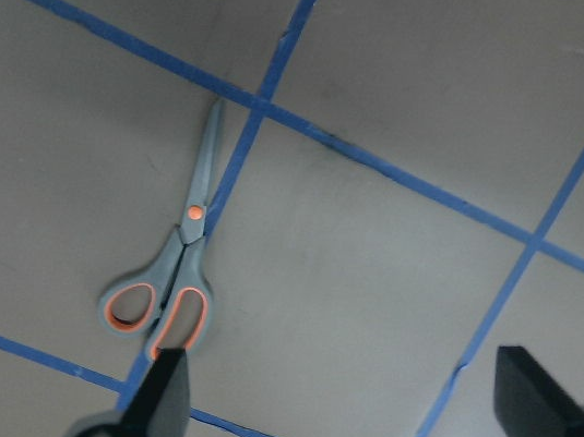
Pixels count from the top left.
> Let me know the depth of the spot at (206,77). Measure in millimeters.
347
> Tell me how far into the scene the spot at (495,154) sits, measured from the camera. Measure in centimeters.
37.8
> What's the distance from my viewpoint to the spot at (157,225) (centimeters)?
37.0
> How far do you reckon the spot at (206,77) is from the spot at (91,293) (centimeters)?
17.8
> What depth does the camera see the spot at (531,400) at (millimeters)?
124
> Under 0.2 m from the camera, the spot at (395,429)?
no
